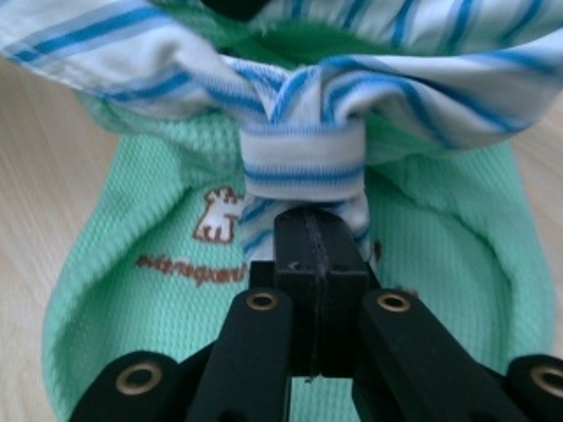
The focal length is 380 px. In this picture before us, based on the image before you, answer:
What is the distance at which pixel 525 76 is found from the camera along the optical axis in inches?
2.87

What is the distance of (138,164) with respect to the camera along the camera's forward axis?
162mm

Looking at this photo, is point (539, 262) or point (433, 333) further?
point (539, 262)

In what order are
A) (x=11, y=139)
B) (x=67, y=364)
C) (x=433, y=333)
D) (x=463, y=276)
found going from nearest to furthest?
(x=433, y=333) < (x=67, y=364) < (x=463, y=276) < (x=11, y=139)

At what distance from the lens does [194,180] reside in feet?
0.484

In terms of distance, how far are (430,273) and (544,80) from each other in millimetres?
74

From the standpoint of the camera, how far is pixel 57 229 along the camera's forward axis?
0.153m

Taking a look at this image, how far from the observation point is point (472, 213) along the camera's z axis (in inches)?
5.43

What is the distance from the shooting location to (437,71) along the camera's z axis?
0.075 metres

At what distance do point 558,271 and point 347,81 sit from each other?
0.104 m

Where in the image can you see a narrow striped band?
[303,171]

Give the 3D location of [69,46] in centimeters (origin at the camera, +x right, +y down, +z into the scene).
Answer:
(-4.3, -3.4, 7.6)

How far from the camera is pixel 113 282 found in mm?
136

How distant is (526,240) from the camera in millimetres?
135

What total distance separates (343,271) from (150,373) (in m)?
0.036

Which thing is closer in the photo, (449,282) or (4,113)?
(449,282)

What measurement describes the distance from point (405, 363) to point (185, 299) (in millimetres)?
95

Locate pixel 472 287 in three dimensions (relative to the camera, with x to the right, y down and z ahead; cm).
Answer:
(6.3, 2.5, 12.9)
